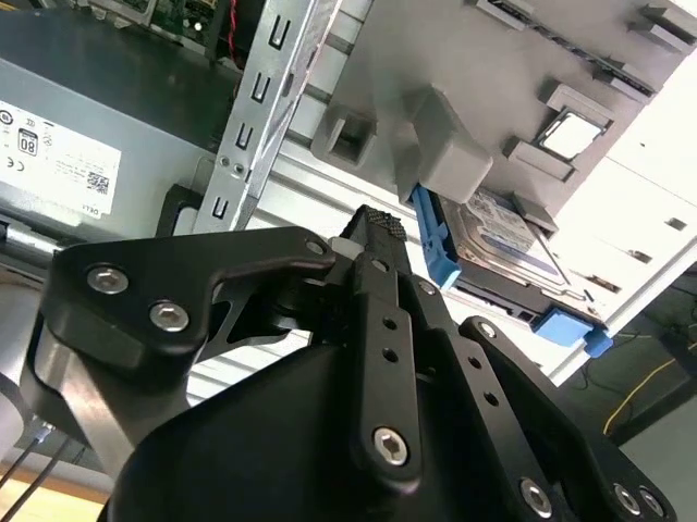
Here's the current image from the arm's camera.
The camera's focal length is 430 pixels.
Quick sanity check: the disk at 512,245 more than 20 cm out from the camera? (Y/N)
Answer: Y
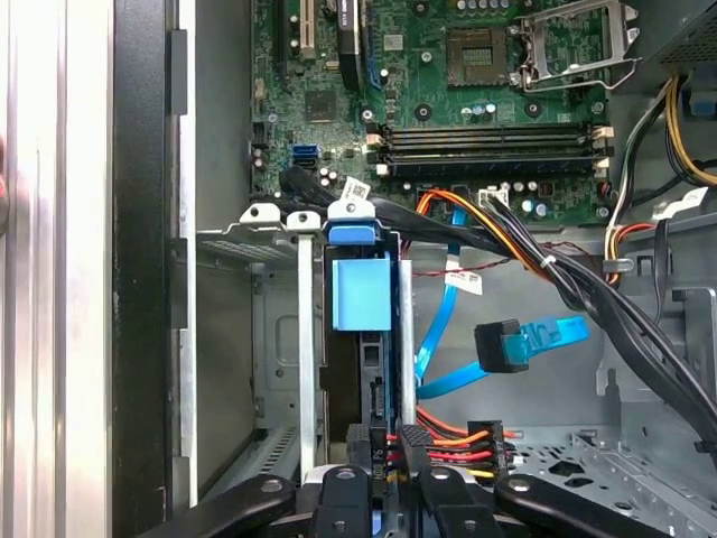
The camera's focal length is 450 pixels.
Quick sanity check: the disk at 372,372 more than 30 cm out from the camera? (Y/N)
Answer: N
